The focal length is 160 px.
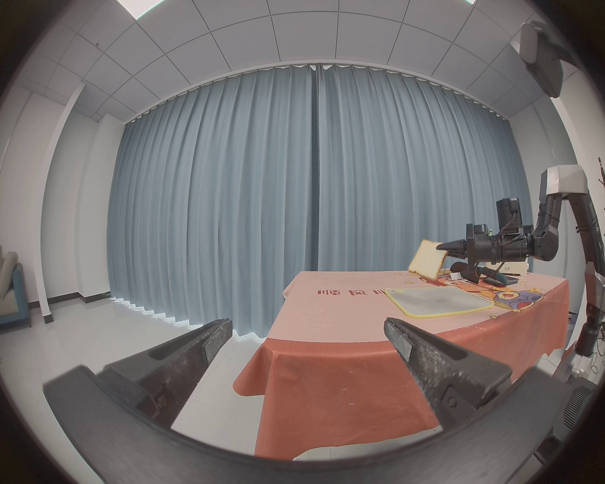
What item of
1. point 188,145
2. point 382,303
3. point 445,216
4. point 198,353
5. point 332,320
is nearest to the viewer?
point 198,353

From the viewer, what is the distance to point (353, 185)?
1.27 m

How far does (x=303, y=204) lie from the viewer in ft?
4.16

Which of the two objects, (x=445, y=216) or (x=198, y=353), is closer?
(x=198, y=353)

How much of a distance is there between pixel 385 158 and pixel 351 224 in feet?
2.22

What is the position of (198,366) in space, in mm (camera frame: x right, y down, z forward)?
(-52, 63, 61)

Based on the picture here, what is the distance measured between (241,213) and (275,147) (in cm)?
65.2

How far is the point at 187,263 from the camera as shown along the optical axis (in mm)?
1386

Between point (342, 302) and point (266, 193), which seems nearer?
point (342, 302)

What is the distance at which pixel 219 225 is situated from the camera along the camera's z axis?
4.439 ft

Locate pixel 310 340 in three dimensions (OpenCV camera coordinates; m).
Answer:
(0.012, 0.151, 0.225)

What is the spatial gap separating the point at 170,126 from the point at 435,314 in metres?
2.69

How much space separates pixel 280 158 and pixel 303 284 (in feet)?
3.73

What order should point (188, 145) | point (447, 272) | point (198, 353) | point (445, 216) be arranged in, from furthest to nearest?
1. point (188, 145)
2. point (445, 216)
3. point (447, 272)
4. point (198, 353)

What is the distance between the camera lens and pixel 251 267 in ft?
4.42

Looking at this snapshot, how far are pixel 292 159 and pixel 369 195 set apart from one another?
0.70 m

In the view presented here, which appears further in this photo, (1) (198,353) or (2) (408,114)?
(2) (408,114)

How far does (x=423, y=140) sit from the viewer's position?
1.19 meters

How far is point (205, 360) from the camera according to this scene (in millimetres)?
67

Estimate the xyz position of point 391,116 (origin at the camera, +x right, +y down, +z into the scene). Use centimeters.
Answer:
(86.4, -121.7, 122.4)

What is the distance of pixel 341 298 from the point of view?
16.23 inches

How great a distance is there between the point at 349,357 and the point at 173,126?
8.289ft

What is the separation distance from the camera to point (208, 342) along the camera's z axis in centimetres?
7.3
